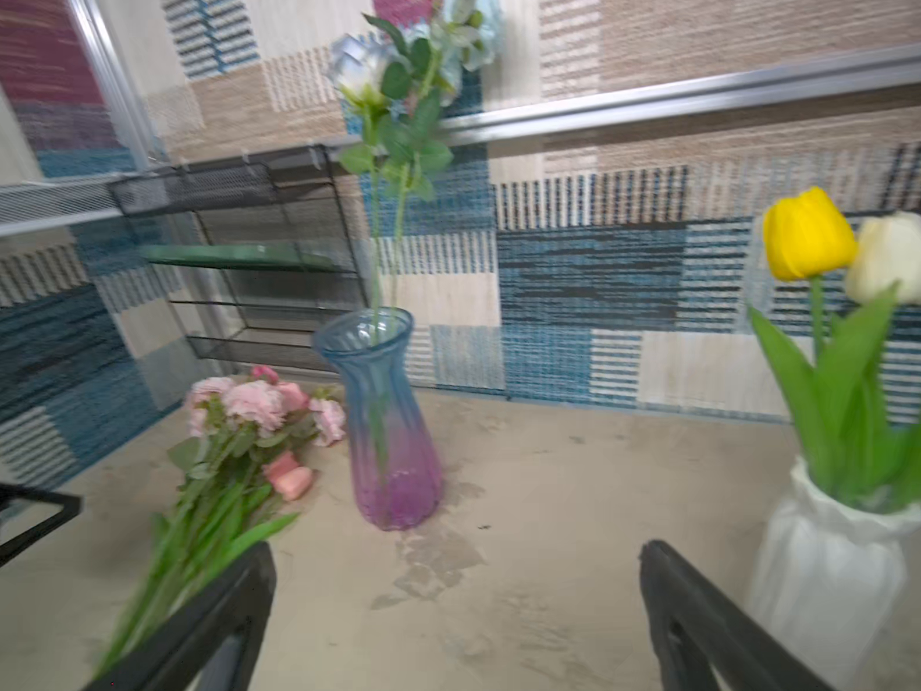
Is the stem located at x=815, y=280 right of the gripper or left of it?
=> Pretty sure it's right.
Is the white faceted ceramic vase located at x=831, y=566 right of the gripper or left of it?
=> Pretty sure it's right.
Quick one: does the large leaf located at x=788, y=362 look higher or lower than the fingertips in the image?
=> The large leaf located at x=788, y=362 is higher in the image.
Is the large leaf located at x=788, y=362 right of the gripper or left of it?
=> Pretty sure it's right.
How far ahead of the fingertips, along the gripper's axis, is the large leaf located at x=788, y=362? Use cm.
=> Still 13.1 centimetres.
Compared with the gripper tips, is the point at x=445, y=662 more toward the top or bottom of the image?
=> The point at x=445, y=662 is nearer the bottom of the image than the gripper tips.
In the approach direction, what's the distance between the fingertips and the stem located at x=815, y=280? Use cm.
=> 13.9 centimetres along the approach axis.
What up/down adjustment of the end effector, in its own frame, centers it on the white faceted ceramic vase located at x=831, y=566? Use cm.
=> Move the gripper 10.3 centimetres down.
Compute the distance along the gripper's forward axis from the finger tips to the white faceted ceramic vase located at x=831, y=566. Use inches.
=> Still 3.0 inches.
